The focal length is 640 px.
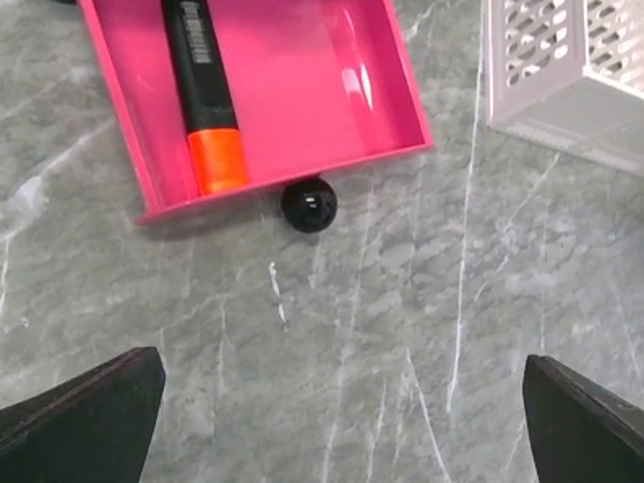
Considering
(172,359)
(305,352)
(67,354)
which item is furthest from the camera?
(305,352)

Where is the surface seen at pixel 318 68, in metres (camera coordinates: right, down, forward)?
(-0.001, -0.101, 0.384)

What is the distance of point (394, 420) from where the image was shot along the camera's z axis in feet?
1.210

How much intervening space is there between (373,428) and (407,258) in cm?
10.7

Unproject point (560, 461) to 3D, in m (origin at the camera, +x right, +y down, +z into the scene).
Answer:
(0.045, 0.042, 0.115)

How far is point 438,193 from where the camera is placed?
1.376 ft

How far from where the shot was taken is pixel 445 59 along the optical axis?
0.447m

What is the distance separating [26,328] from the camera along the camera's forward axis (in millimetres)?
293

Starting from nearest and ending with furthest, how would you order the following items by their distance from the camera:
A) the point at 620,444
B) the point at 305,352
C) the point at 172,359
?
the point at 620,444 < the point at 172,359 < the point at 305,352

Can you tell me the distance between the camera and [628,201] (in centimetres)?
51.3

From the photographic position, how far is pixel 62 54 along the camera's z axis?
0.327 metres

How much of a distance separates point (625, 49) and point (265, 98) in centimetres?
35.3

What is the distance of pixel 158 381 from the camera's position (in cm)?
15.2

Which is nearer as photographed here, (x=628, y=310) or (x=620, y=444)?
(x=620, y=444)

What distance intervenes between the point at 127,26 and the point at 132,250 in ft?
0.370

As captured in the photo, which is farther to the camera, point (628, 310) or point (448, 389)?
point (628, 310)

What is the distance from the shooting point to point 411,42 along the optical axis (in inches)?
17.16

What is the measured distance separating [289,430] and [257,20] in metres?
0.229

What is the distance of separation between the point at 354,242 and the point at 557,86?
161 millimetres

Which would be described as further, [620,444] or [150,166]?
[150,166]

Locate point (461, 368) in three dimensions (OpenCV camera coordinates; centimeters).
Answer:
(9.0, 8.2, 39.9)

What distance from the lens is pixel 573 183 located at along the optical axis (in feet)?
1.590

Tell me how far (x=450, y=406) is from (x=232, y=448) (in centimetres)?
14.3
